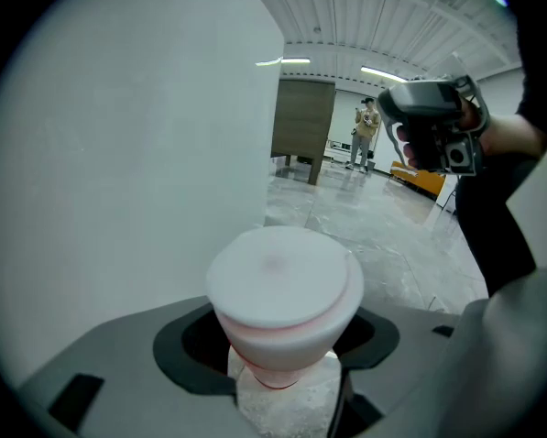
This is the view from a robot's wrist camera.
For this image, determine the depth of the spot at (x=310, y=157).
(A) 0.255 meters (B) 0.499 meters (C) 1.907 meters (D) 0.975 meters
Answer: D
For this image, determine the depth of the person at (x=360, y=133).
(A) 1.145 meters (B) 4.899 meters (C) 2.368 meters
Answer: C
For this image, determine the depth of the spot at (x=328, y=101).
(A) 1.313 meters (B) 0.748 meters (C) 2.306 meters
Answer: B
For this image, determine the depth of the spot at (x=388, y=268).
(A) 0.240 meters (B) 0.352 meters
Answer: B
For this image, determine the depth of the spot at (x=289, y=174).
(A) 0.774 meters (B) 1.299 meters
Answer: B
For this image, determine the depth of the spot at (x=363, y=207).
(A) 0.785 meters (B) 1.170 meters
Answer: A
